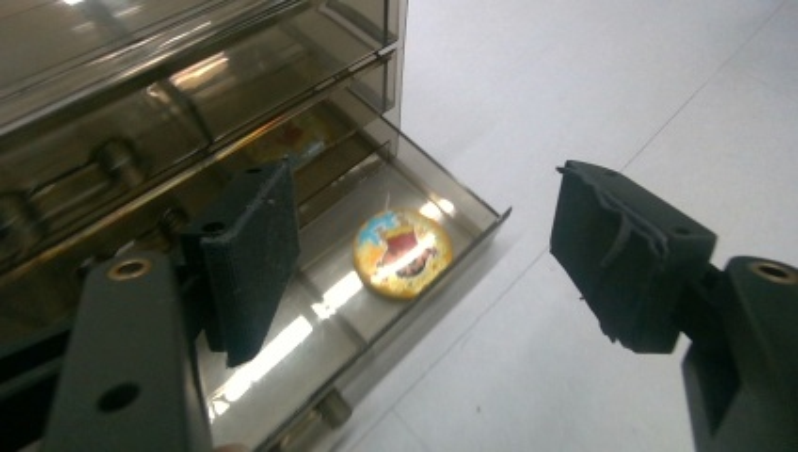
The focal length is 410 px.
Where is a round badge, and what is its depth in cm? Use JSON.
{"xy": [403, 245], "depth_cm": 18.4}
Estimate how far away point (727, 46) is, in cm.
27.6
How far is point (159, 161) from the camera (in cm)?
11.4
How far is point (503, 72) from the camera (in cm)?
25.1
